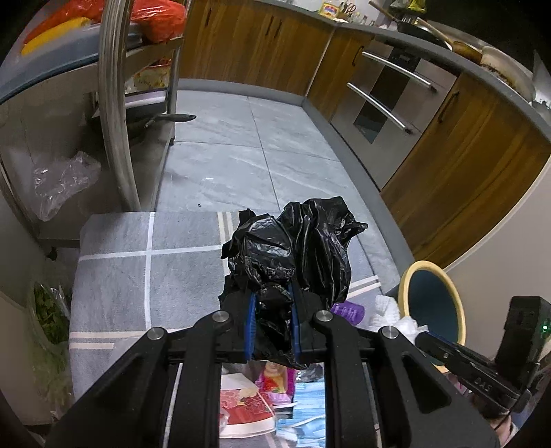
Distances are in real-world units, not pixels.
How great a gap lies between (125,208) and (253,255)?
0.32 m

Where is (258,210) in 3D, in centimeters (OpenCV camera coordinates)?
(-4.9, -5.3, 70.2)

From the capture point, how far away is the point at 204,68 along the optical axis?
3.598ft

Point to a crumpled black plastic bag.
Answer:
(296,248)

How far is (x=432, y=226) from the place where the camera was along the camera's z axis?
22.49 inches

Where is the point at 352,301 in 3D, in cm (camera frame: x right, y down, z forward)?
(13.3, 12.6, 32.0)

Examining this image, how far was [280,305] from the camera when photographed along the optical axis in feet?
0.30

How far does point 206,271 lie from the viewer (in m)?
0.28

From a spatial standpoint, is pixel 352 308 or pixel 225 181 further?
pixel 225 181

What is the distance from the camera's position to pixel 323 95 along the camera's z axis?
120.5 centimetres

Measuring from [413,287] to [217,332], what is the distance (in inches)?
20.91

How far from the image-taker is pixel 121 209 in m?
0.30

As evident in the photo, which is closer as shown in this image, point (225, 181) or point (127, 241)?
point (127, 241)

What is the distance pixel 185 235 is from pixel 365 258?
329 millimetres

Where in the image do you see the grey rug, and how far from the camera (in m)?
(145, 276), 0.249 m

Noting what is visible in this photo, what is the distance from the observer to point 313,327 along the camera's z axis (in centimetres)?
7.3

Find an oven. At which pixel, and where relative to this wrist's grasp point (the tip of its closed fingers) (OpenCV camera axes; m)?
(389,103), offset (0.505, -0.564, 0.575)

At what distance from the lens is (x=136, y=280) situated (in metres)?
0.24

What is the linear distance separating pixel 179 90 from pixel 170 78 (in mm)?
799

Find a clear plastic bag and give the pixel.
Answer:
(59, 183)

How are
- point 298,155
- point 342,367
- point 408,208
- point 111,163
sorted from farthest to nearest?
point 298,155 > point 408,208 > point 111,163 > point 342,367
